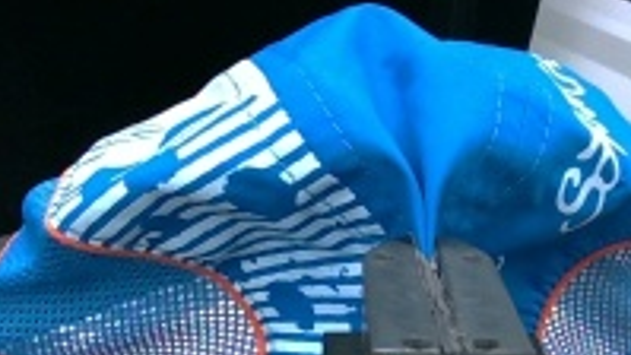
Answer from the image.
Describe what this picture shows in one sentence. A dark gripper pinches a fold of a bright blue item with white striped print, white lettering, mesh sections and orange edging.
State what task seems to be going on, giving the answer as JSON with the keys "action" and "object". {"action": "gripping", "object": "blue fabric item"}
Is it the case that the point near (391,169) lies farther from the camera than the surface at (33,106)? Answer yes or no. no
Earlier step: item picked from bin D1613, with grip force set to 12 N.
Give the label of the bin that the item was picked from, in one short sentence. The item was picked from bin D1613.
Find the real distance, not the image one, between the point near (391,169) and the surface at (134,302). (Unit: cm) approx. 6.2 cm
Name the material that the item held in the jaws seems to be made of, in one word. Fabric
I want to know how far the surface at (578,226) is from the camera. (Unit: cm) approx. 14.4 cm
